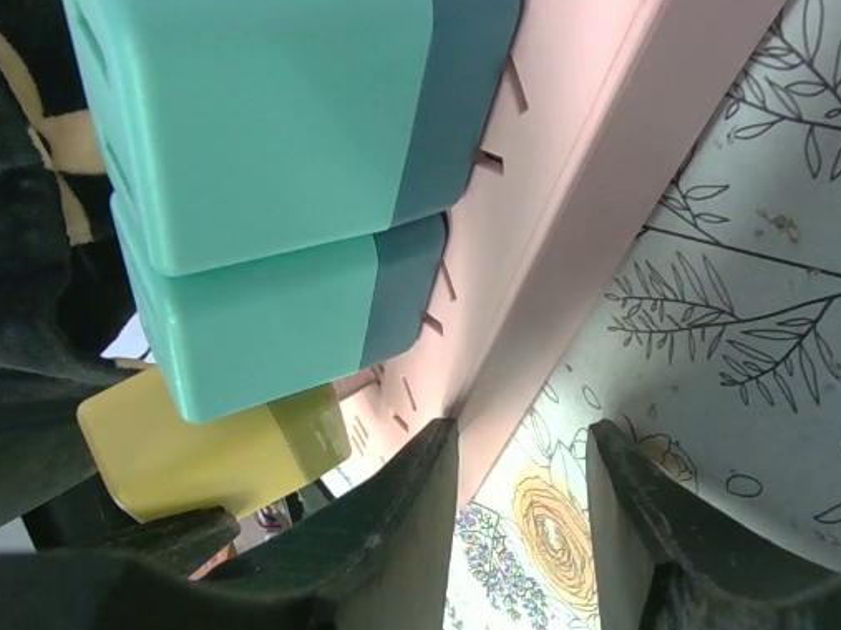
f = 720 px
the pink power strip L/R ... right
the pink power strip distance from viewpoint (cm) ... 7.3
